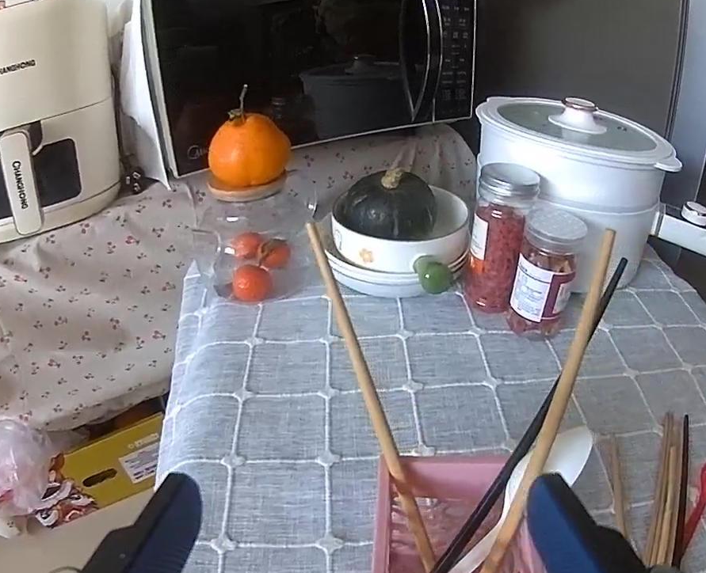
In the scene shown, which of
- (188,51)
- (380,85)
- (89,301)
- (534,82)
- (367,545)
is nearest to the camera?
(367,545)

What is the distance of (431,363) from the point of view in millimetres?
434

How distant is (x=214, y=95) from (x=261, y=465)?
1.316 ft

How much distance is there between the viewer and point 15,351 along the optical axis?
50.9cm

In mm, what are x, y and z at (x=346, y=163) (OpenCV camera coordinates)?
(-10, -178, 688)

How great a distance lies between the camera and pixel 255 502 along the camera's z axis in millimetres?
317

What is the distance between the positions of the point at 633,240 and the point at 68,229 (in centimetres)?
65.9

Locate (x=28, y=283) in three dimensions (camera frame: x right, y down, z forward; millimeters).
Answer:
(-400, -17, 508)

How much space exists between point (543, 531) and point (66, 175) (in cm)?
59.5

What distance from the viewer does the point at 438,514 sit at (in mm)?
254

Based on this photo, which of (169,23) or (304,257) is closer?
(169,23)

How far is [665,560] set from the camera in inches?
9.61

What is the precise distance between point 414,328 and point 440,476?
0.246 m

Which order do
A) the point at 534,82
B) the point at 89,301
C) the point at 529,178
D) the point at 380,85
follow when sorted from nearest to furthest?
the point at 529,178, the point at 89,301, the point at 380,85, the point at 534,82

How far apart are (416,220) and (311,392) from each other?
207mm

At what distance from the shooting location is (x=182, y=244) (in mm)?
616

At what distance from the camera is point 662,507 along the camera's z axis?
283 millimetres

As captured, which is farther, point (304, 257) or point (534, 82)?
point (534, 82)

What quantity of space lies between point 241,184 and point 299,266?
142 mm

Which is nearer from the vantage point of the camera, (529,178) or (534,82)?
(529,178)

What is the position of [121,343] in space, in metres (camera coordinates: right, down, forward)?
(-0.317, 0.070, 0.612)

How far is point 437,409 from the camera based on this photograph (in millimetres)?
388

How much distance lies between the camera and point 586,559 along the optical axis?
0.245ft
